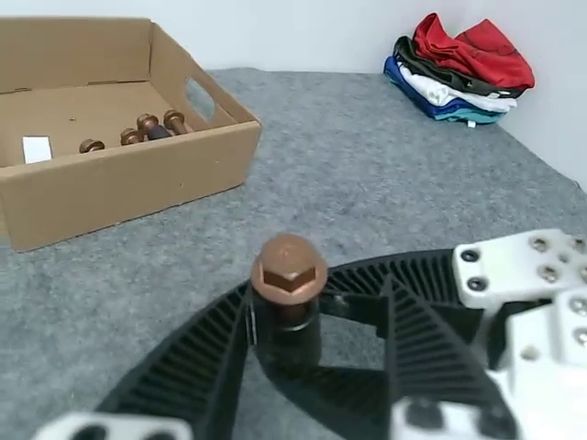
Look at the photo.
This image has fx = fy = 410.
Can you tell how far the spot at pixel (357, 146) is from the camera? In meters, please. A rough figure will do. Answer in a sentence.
The camera sees the spot at pixel (357, 146) at a depth of 0.50 m.

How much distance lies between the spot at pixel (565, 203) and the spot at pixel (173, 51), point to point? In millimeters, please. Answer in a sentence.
Going straight from the spot at pixel (565, 203) to the spot at pixel (173, 51) covers 536 mm.

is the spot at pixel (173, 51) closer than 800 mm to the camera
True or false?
True.

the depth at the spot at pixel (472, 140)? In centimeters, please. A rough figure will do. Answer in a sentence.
The spot at pixel (472, 140) lies at roughly 62 cm from the camera.

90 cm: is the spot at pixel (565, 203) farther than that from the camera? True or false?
False.

